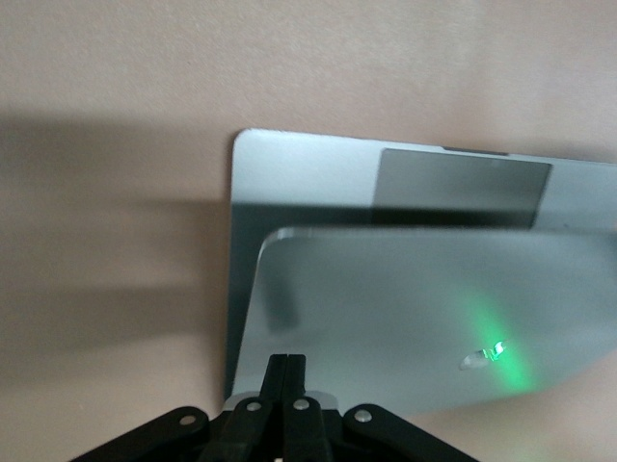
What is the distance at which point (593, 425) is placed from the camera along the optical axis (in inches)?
16.75

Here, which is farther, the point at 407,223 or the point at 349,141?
the point at 407,223

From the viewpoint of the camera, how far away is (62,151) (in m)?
0.177

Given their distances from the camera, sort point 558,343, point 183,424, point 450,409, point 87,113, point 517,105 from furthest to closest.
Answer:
1. point 450,409
2. point 558,343
3. point 517,105
4. point 87,113
5. point 183,424

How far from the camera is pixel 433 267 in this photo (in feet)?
0.669

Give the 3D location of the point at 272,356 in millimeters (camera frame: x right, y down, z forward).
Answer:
(-17, 52, 158)

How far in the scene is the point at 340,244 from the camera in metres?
0.178

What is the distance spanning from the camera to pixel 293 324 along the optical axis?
0.658 ft

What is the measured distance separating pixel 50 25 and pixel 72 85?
2.4 centimetres

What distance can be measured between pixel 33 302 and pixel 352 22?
226mm

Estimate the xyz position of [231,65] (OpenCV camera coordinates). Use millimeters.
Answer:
(-40, -85, 187)

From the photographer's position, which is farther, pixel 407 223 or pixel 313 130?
pixel 407 223

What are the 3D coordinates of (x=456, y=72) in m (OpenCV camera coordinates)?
(0.088, -0.098, 0.224)

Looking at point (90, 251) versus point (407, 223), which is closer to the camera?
point (90, 251)

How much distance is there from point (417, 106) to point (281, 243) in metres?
0.125

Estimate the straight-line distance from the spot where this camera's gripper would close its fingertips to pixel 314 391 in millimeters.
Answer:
84

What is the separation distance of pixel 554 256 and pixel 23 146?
29.6cm

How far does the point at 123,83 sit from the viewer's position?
0.576 feet

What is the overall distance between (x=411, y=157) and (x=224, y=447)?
0.628ft

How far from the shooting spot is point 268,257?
0.172m

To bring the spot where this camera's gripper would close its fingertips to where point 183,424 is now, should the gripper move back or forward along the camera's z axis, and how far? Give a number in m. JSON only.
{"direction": "back", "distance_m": 0.058}

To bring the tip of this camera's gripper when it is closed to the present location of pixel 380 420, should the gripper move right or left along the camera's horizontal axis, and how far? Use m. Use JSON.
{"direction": "right", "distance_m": 0.030}

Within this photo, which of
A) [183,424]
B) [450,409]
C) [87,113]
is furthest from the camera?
[450,409]

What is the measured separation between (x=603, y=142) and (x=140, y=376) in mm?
366

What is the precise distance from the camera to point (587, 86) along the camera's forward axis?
0.257 m

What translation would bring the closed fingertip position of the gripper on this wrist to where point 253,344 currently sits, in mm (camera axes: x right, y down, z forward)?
(-21, -3, 38)

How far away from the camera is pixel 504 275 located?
0.228m
